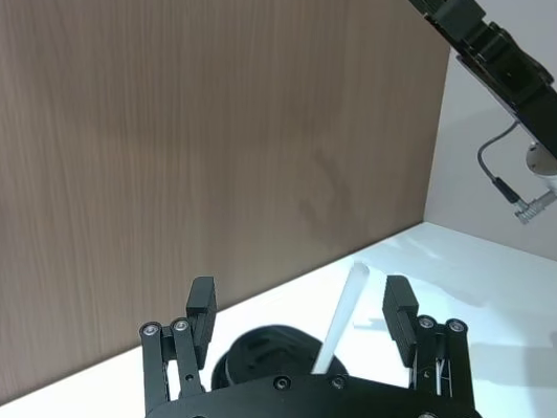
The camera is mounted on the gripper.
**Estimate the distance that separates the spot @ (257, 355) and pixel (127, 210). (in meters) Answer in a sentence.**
The 3D distance between the spot @ (257, 355) and pixel (127, 210) comes to 0.207 meters.

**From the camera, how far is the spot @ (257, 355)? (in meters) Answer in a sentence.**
From the viewpoint of this photo, the spot @ (257, 355) is 0.238 meters away.

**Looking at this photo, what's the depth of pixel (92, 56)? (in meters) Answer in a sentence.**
Seen from the camera, pixel (92, 56) lies at a depth of 0.319 meters.

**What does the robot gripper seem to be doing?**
Reaching toward items on the table

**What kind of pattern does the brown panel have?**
Fine wood-grain streaks

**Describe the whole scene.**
A black two-fingered gripper is held over a bright white surface, with a round black object and a pale, slender stick between its fingers. Behind them is a brown panel meeting a light grey wall. Part of another black mechanical arm, with a cable and a metal connector nearby, appears at the upper right.

